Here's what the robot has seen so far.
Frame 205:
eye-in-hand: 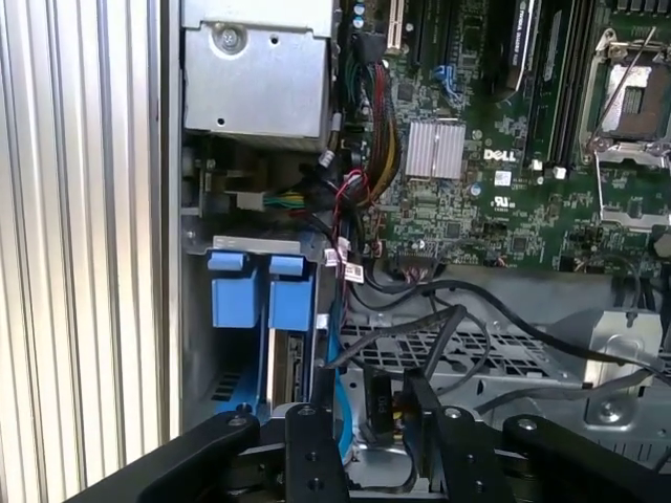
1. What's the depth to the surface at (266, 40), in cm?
Looks like 18.1 cm.
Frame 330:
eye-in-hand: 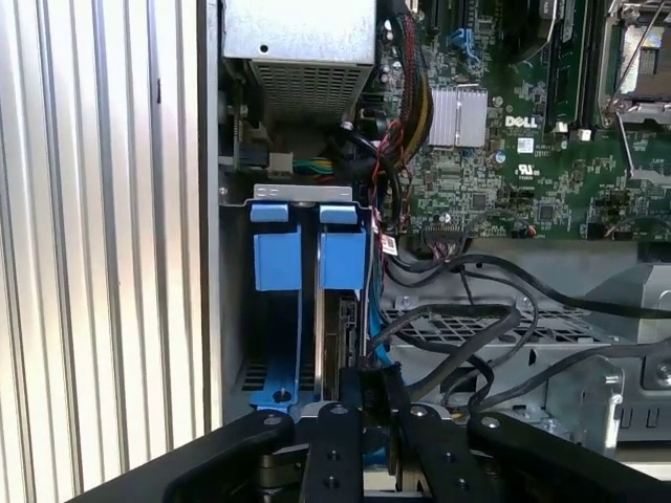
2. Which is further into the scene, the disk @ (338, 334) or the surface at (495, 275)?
The surface at (495, 275) lies farther out.
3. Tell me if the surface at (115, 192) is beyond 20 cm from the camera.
Yes
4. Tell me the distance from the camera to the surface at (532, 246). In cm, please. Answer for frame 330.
35.1 cm or so.
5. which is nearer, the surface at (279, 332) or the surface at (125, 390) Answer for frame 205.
It's the surface at (279, 332).
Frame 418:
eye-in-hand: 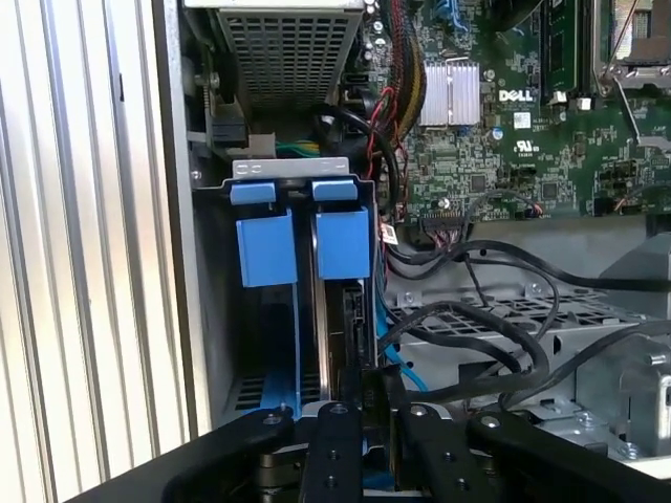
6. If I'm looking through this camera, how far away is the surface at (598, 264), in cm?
It's roughly 33.7 cm from the lens.
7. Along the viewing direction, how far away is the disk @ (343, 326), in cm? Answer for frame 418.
Its depth is about 17.0 cm.
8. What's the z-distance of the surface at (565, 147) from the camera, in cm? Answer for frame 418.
The surface at (565, 147) sits about 31.2 cm away.
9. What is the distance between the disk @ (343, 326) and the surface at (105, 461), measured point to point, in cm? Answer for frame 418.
~24.9 cm
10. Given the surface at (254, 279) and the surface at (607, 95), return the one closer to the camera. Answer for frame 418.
That's the surface at (254, 279).
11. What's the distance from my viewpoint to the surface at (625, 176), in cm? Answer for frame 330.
Maybe 33.7 cm.
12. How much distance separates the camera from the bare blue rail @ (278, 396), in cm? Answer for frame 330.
That's 22.4 cm.
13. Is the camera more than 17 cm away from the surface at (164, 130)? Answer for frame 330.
Yes
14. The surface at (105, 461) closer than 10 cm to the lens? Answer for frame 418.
No
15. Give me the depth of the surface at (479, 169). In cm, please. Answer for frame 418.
That's 30.4 cm.
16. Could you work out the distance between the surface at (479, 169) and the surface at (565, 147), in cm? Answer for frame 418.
I get 7.1 cm.
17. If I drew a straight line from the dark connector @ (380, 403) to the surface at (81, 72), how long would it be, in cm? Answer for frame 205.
It's about 34.7 cm.
